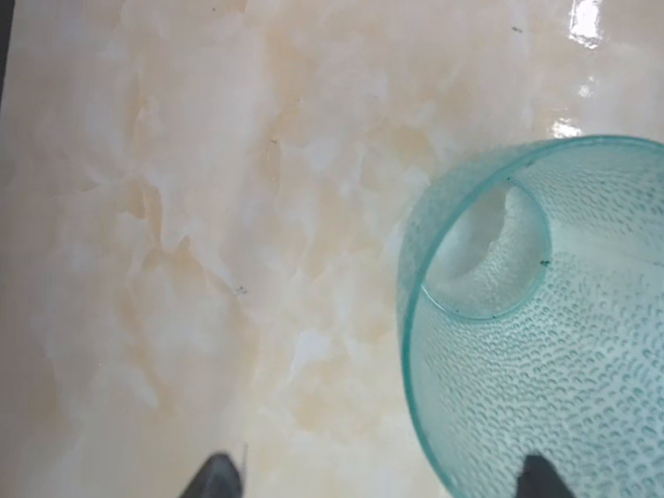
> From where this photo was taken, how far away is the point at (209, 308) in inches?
9.3 inches
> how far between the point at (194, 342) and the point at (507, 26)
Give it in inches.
6.5 inches
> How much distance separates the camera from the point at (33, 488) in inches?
9.8 inches
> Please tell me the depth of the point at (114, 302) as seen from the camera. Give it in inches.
9.3 inches
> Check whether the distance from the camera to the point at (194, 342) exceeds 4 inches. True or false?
true
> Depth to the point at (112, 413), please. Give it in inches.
9.6 inches
